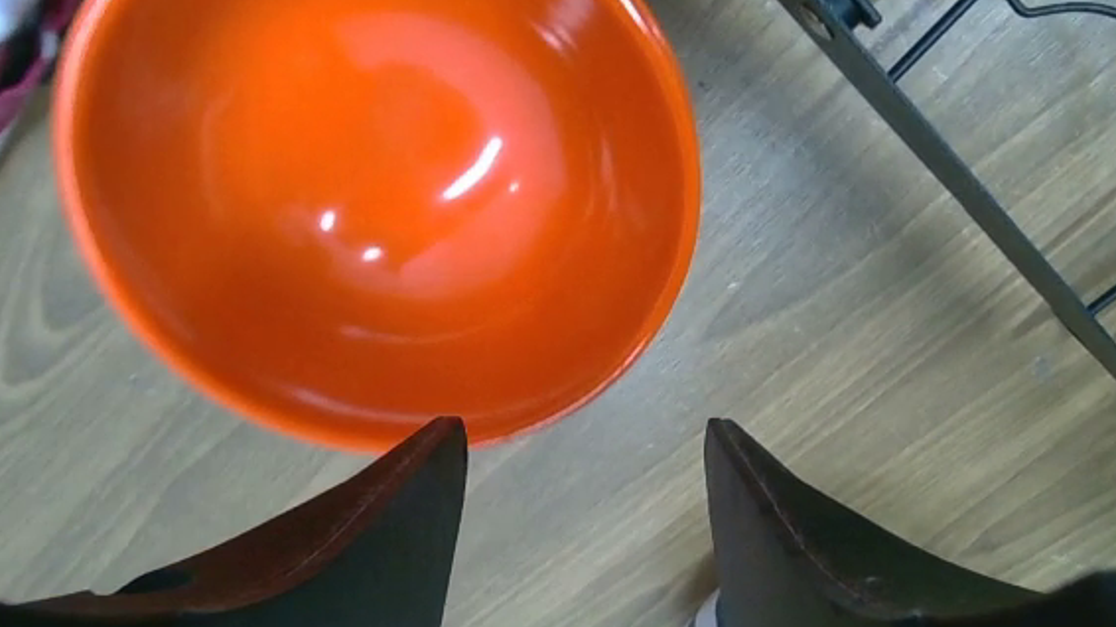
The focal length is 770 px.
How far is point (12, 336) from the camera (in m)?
0.229
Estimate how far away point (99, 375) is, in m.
0.236
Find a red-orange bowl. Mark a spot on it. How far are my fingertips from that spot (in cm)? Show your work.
Where the fingertips would meet: pixel (581, 432), depth ≈ 14.9 cm
Red-orange bowl: pixel (375, 133), depth ≈ 17.2 cm
Ahead = object depth - fingertip depth = 17.2 - 14.9 = 2.3 cm
Right of the fingertips ≈ -4.7 cm
Down from the fingertips ≈ -6.4 cm
Straight-line distance = √(ahead² + right² + down²) = √(2.3² + (-4.7)² + (-6.4)²) = 8.3 cm
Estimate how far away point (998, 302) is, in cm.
23.0
